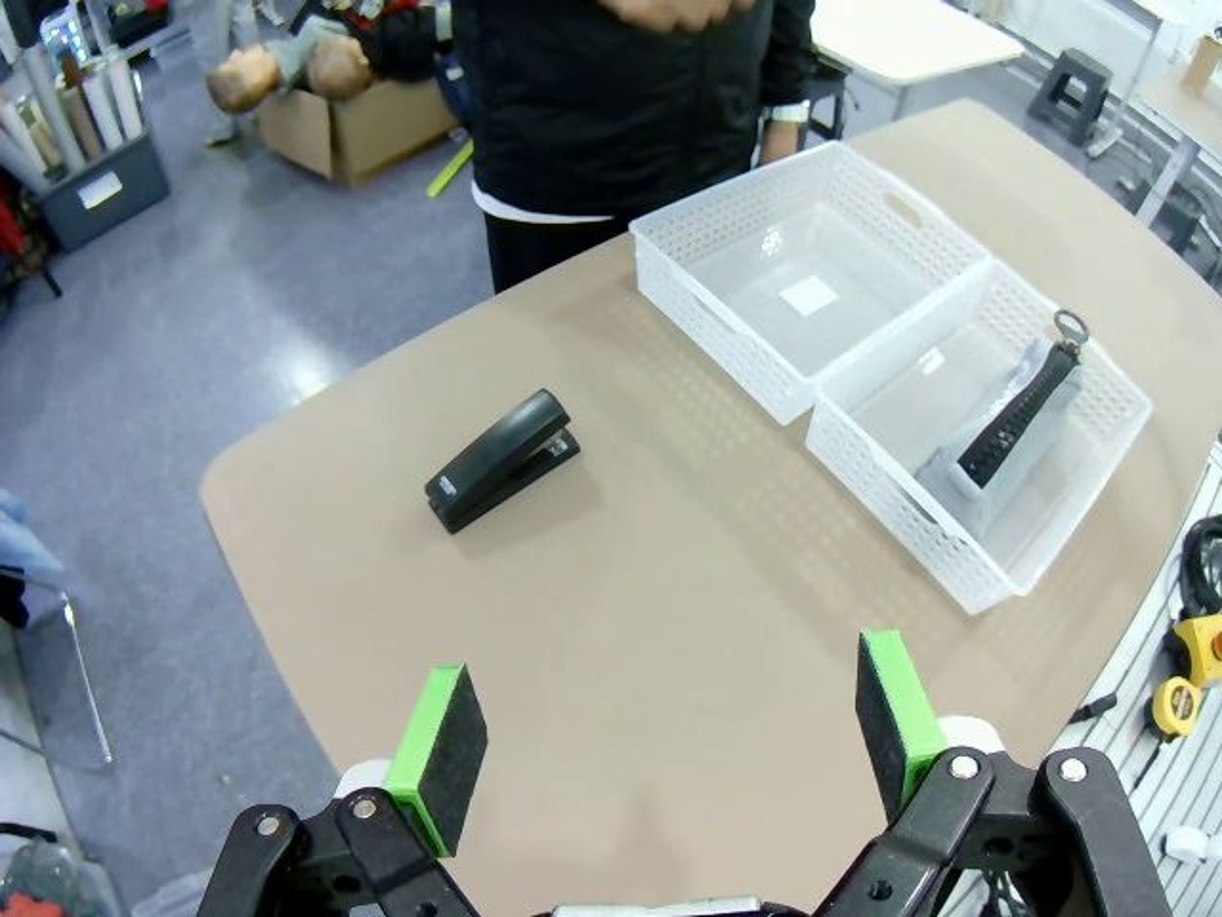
Prompt: Work out how long the stapler is. Use centimeters. Tell me briefly.
Response: Somewhere around 11.6 centimeters.

Prompt: Which of the stapler and the empty basket is at the front, depth-wise? Tell me briefly.
Response: Closer: the stapler

